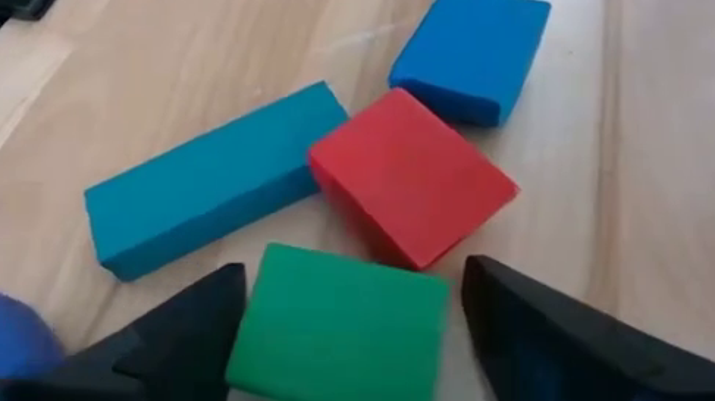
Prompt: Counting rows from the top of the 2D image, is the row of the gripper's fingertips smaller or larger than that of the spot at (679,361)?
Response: Smaller.

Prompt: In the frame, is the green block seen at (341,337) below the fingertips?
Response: Yes.

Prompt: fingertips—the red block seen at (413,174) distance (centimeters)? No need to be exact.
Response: 3 centimeters.

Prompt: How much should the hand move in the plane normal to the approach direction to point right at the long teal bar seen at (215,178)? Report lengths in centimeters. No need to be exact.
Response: 3 centimeters to the left, 2 centimeters up.

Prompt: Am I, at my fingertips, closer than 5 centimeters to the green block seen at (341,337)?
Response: Yes.

